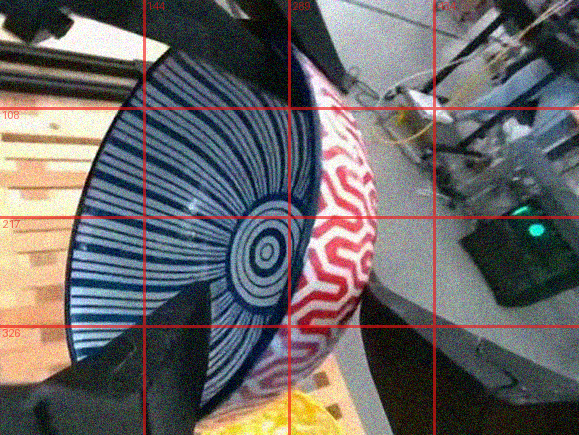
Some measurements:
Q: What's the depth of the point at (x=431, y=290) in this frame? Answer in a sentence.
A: The camera is 2.15 m from the point at (x=431, y=290).
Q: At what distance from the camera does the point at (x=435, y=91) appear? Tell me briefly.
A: Roughly 3.12 m from the viewpoint.
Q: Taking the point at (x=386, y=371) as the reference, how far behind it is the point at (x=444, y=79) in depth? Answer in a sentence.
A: The point at (x=444, y=79) is 3.00 m farther back.
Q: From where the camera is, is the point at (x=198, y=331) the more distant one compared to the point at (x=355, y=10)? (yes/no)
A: No
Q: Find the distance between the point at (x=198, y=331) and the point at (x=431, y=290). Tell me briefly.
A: Roughly 2.21 m.
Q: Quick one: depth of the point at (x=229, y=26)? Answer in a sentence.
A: I'd estimate 0.11 m.
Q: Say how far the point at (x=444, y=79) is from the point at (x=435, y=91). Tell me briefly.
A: Approximately 0.09 m.
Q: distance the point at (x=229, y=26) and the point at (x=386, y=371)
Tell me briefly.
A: About 0.09 m apart.
